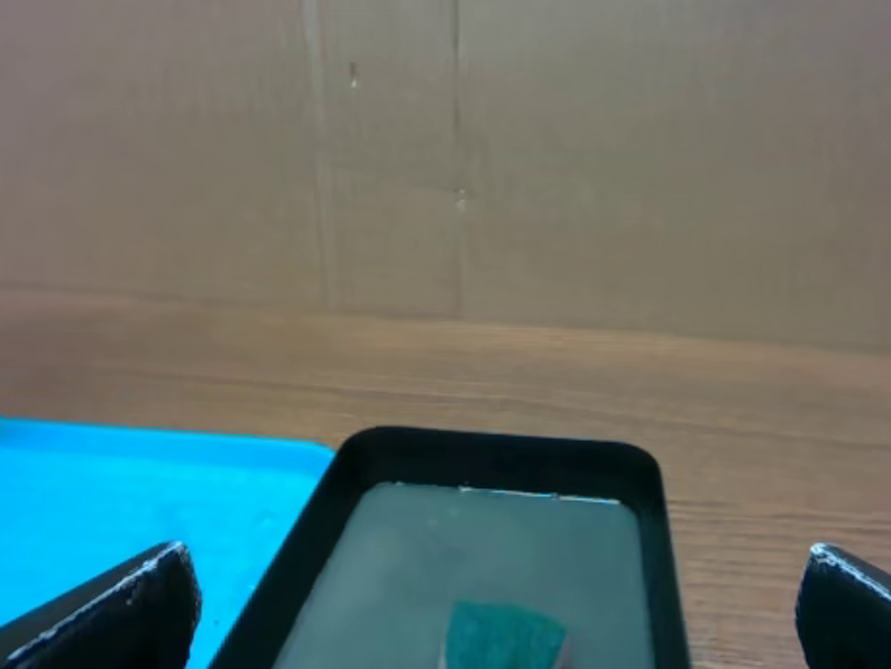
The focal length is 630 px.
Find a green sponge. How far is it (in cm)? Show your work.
Position in the image: (506, 642)
Opposite edges: (444, 649), (563, 658)
Span in the image = √((563 - 444)² + (658 - 649)²) = 119 px
Actual span ≈ 5.5 cm
Distance from the camera = focal length × actual span / span in the image = 630 × 5.5 / 119 = 29.1 cm
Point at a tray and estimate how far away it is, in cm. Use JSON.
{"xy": [562, 468], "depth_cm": 38.5}
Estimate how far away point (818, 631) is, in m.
0.089
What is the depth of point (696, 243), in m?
0.581
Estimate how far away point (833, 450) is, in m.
0.440
